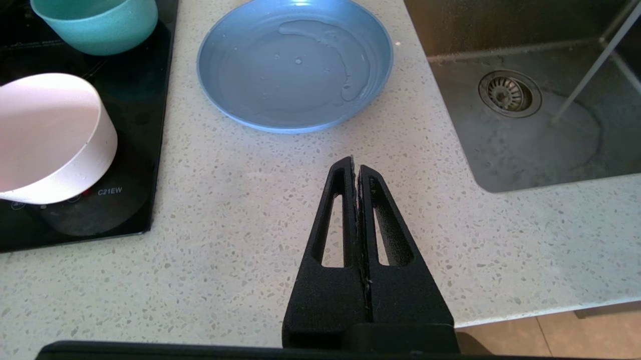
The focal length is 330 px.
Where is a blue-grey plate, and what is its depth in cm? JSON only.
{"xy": [294, 64], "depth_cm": 37.0}
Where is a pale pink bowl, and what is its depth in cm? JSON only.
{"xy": [50, 135], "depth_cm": 32.4}
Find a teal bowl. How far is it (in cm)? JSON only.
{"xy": [94, 22], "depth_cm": 33.1}
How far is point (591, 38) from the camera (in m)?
0.674
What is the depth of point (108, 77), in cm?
37.5
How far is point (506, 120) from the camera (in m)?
0.600
